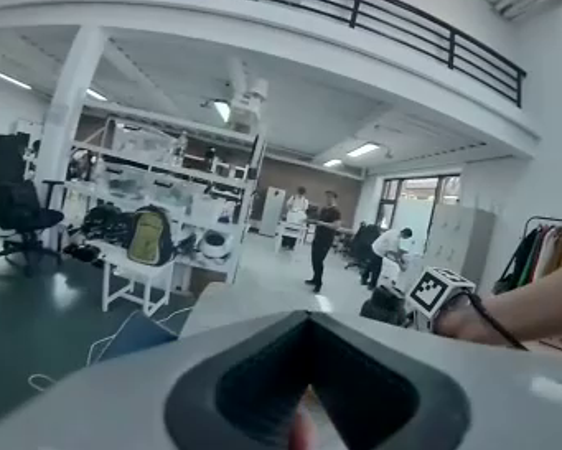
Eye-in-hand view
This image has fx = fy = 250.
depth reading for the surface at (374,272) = 14 feet
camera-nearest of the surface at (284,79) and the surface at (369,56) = The surface at (369,56)
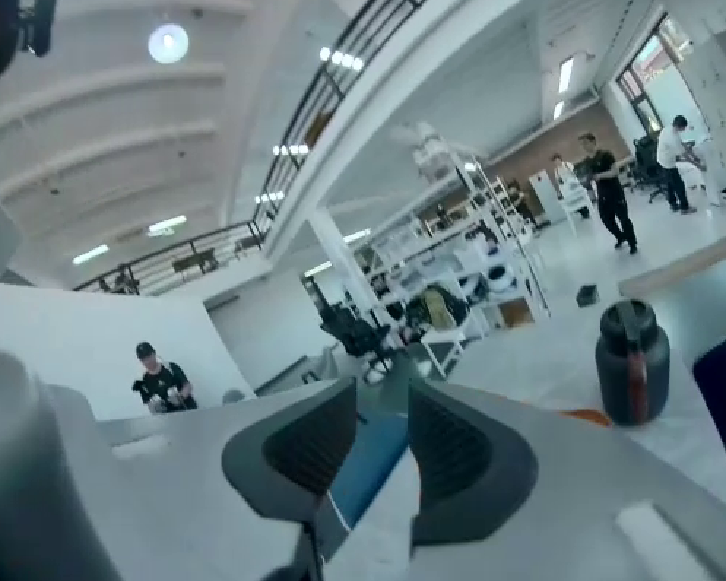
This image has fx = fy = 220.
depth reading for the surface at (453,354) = 7 feet
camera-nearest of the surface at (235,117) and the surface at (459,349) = The surface at (459,349)
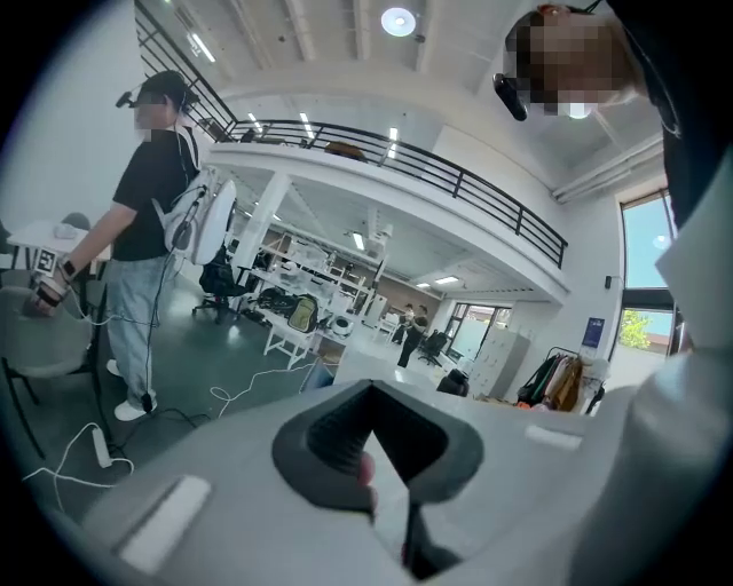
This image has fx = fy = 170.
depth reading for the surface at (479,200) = 8 feet
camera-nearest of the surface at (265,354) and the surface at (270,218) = The surface at (265,354)
